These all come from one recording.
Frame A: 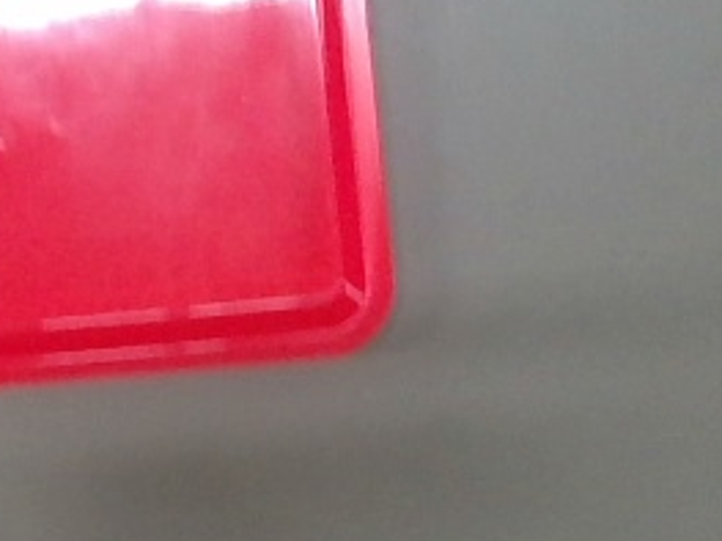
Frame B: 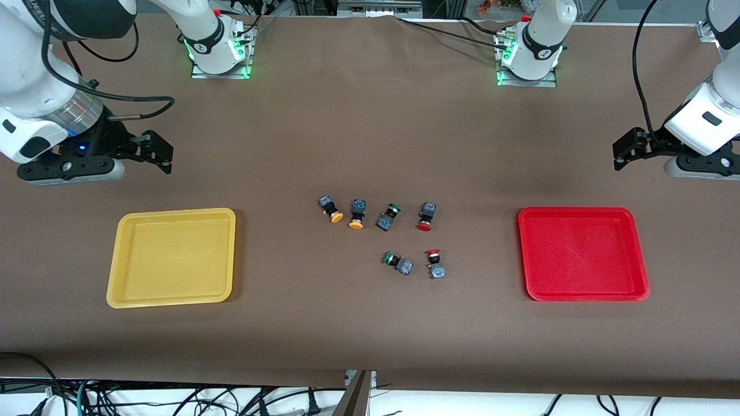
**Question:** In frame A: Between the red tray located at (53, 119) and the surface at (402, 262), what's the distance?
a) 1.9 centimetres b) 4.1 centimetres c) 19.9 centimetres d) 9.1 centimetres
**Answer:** c)

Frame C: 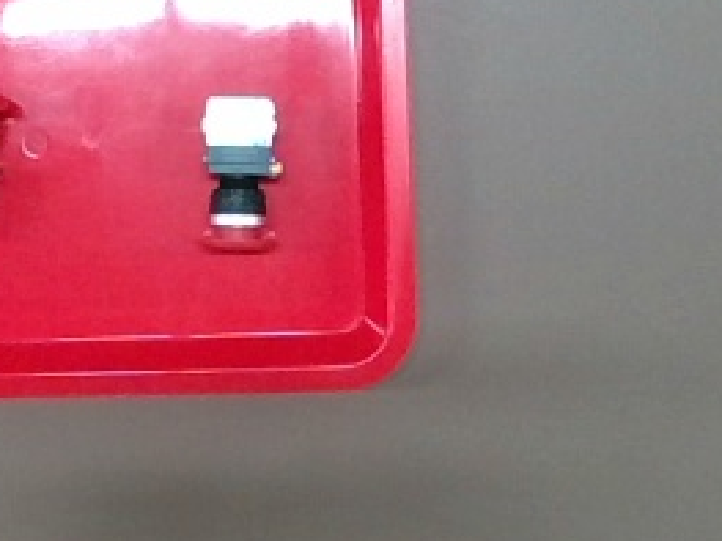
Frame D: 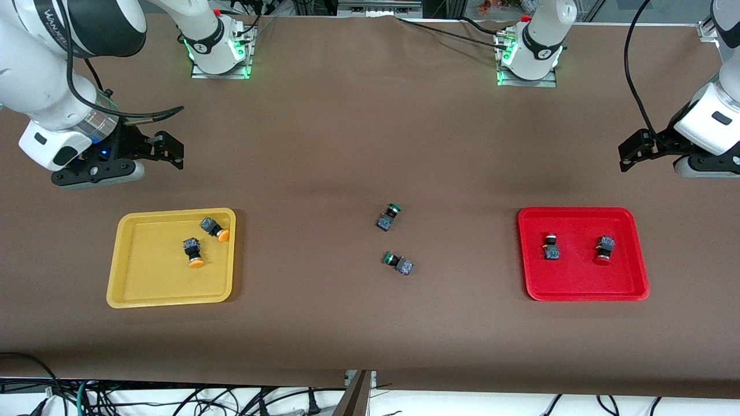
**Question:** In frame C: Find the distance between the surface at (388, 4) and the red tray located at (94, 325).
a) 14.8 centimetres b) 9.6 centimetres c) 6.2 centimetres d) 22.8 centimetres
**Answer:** d)

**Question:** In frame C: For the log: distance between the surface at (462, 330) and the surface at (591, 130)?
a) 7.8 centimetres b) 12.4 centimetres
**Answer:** b)

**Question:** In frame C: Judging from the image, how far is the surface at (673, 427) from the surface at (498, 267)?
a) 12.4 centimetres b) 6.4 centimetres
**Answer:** a)

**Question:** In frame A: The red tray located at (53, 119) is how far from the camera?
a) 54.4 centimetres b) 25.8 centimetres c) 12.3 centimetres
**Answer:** a)

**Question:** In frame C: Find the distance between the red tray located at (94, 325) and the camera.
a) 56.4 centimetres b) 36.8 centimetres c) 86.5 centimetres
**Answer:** a)

